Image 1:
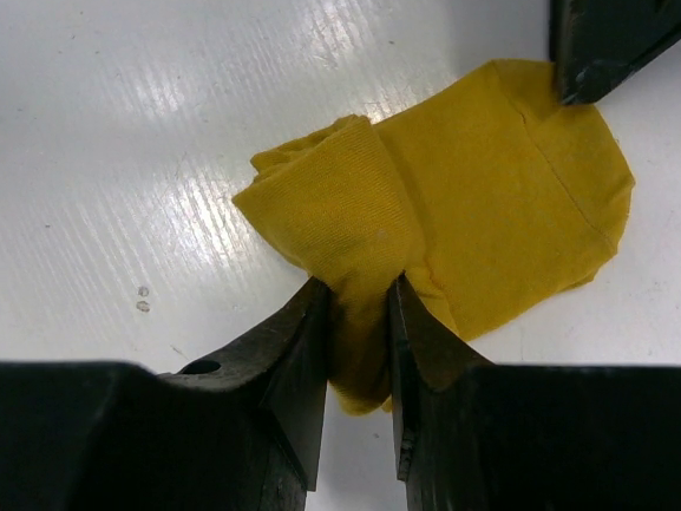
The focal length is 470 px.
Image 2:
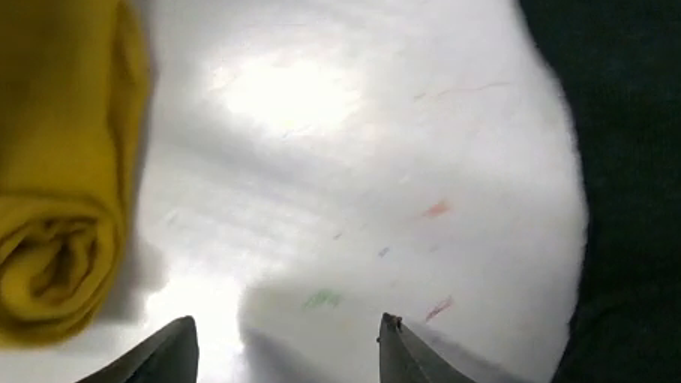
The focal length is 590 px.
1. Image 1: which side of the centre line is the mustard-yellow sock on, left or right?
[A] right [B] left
[A] right
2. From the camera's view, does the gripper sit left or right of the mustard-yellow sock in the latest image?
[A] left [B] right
[B] right
